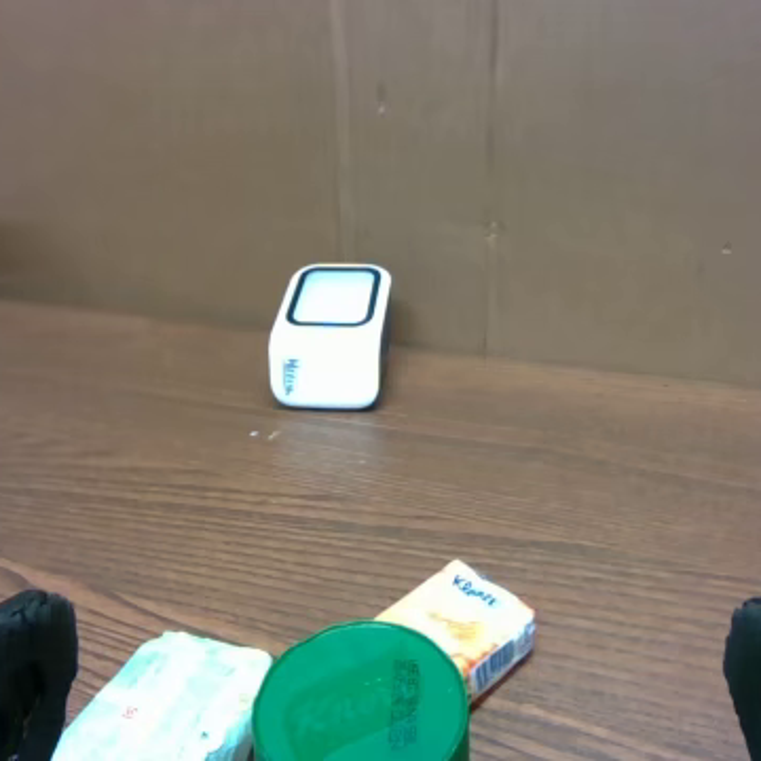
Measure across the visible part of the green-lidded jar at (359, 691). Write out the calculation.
Actual size: about 6.2 cm
Endpoints: (261, 691), (463, 691)
Size in the image = 463 - 261 = 202 px
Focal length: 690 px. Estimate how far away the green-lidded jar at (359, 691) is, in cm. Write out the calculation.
Distance = focal length * actual size / size in the image = 690 * 6.2 / 202 = 21.2 cm
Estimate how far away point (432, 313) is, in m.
0.66
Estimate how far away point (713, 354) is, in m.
0.58
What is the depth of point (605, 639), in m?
0.33
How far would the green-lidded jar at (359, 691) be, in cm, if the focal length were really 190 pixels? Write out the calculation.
Distance = focal length * actual size / size in the image = 190 * 6.2 / 202 = 5.8 cm
